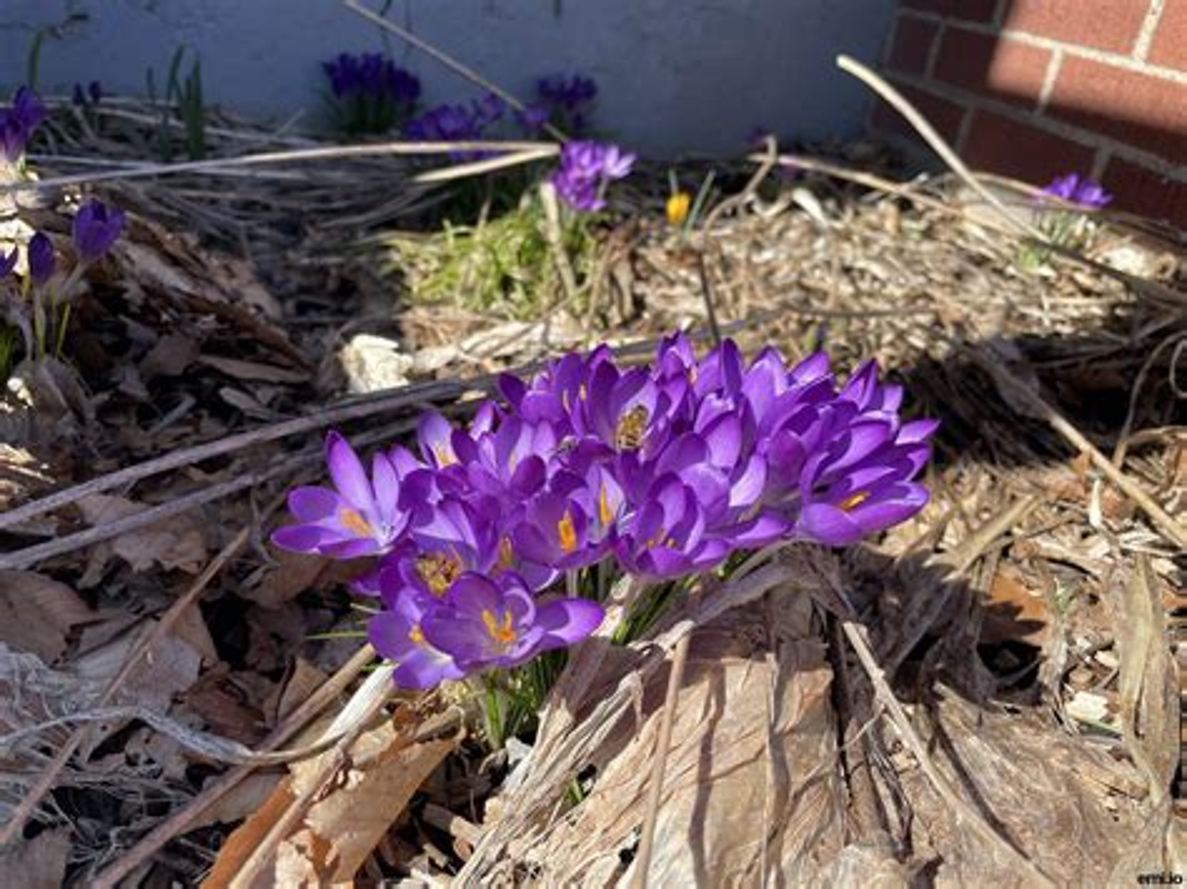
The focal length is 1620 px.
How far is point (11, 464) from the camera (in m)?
0.54
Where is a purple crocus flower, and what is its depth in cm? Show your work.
Pixel: (504, 622)
Edges: (421, 624), (602, 617)
Apparent size = sqrt((602 - 421)^2 + (624 - 617)^2) = 181 px
Real size ≈ 4.7 cm
Distance = focal length * real size / apparent size = 1620 * 4.7 / 181 = 42.1 cm
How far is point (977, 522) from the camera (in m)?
0.63
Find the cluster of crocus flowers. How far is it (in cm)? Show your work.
Pixel: (604, 492)
Edges: (284, 547), (930, 421)
Apparent size = sqrt((930 - 284)^2 + (547 - 421)^2) = 658 px
Real size ≈ 17.9 cm
Distance = focal length * real size / apparent size = 1620 * 17.9 / 658 = 44.1 cm
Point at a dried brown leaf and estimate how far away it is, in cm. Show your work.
Pixel: (149, 539)
Edges: (78, 507), (204, 559)
Apparent size = sqrt((204 - 78)^2 + (559 - 507)^2) = 136 px
Real size ≈ 4.5 cm
Distance = focal length * real size / apparent size = 1620 * 4.5 / 136 = 53.6 cm
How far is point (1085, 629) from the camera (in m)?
0.58
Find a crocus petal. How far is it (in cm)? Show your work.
Pixel: (349, 472)
Edges: (329, 434), (366, 509)
Apparent size = sqrt((366 - 329)^2 + (509 - 434)^2) = 84 px
Real size ≈ 2.4 cm
Distance = focal length * real size / apparent size = 1620 * 2.4 / 84 = 46.3 cm
